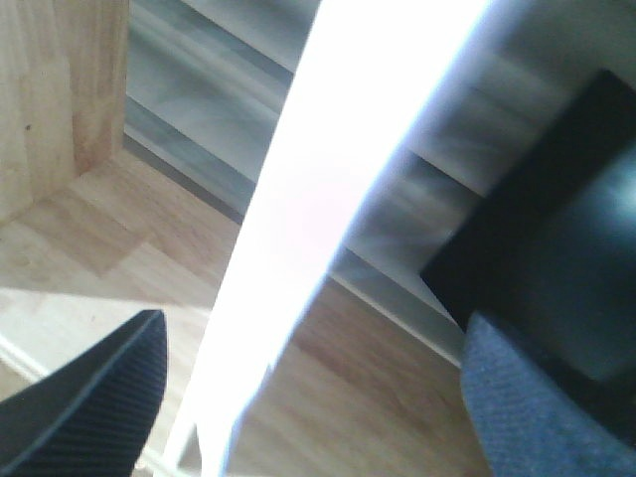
what depth is the blurred paper located at (328, 199) at
Use inches. Return JSON.
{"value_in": 4.0}
Okay, the surface at (235, 369) versus the surface at (88, 177): which one's closer to the camera? Return JSON.
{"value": "surface at (235, 369)"}
Work out how far the surface at (545, 185) is from the camera's viewpoint. Use inches. Return JSON.
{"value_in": 18.1}
Relative to the surface at (535, 453), how far back does the surface at (461, 451) sit (inches)? Return JSON.
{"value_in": 19.5}
How far away does the surface at (144, 57) sit from the point where this was shot (inches)? Return JSON.
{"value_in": 29.0}
